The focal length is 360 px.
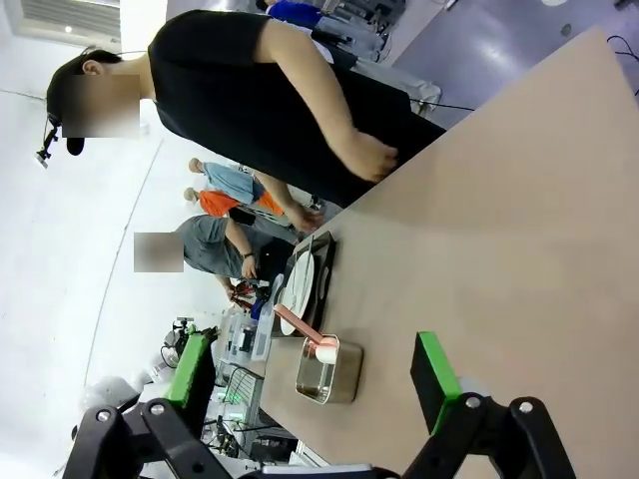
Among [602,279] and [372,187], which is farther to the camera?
[372,187]

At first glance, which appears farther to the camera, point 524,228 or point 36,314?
point 36,314

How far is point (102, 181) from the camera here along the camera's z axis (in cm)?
332.7

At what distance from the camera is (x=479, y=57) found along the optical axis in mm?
1889

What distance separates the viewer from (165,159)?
11.874ft

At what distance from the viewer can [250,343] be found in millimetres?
2482

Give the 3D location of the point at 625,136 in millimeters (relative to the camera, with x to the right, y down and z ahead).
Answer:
(302, -109, 255)

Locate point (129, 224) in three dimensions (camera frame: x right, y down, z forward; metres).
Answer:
(-1.973, -0.231, 3.396)

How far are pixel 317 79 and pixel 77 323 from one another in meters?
3.62

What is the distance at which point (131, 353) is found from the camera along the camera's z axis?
3249mm

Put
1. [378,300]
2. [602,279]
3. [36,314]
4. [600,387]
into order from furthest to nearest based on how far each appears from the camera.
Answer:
[36,314]
[378,300]
[602,279]
[600,387]

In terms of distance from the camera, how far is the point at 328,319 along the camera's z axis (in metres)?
0.83

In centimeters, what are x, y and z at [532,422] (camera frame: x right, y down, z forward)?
(5.6, 4.6, 7.6)

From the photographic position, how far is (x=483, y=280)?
0.41 meters

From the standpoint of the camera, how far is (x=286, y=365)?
101.7cm

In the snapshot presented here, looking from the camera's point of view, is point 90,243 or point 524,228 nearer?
point 524,228

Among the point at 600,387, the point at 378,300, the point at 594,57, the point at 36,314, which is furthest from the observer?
the point at 36,314

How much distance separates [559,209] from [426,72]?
265.9 centimetres

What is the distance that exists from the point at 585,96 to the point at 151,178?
389.3cm

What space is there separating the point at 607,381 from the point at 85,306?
154.54 inches

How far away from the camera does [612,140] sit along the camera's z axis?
27.1 cm

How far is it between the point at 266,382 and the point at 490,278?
0.94m

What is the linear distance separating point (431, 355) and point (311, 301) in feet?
2.80
